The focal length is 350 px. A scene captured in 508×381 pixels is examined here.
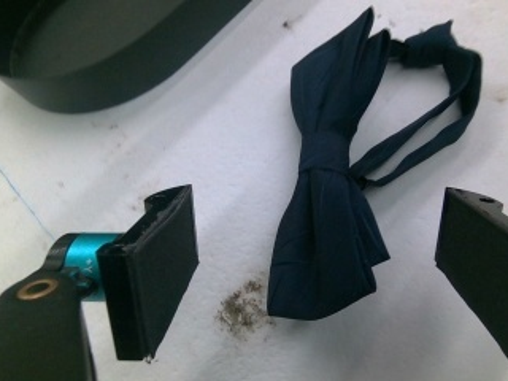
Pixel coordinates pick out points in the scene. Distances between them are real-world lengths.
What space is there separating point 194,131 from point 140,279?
125mm

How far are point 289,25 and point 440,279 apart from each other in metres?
0.159

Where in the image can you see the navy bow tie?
(335, 198)

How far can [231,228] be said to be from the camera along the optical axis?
15.8 centimetres

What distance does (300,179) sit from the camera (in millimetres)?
132

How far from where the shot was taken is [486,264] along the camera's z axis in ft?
0.250

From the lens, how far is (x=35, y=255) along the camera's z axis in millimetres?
179

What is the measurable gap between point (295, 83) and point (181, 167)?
70 mm

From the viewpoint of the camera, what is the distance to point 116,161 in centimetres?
19.1

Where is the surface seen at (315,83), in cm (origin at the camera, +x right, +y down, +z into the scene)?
(2.7, -4.7, 15.0)

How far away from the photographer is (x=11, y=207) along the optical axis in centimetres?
19.6

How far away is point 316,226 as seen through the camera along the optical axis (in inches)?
4.72

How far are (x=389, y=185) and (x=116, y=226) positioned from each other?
0.427 feet

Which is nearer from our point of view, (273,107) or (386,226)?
(386,226)

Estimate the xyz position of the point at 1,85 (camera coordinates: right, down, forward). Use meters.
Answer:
(-0.170, -0.071, 0.246)

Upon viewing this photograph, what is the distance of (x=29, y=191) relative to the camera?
19.7 centimetres

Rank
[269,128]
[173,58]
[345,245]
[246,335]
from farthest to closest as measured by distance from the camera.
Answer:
[173,58]
[269,128]
[246,335]
[345,245]

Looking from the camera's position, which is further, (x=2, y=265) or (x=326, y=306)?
(x=2, y=265)
